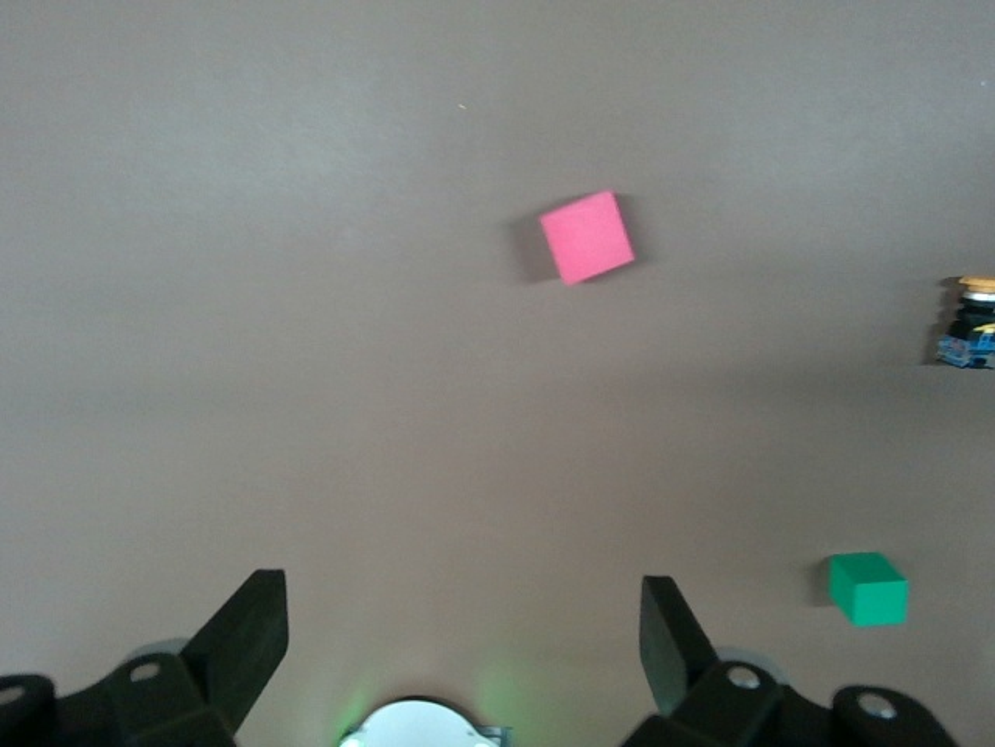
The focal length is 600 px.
how far to strafe and how far to raise or lower to aim at the red cube at (586, 238)
Measure in m. Right by 0.078 m and up by 0.147 m
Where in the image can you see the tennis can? I'd need a view that shows the tennis can, and this one doesn't.
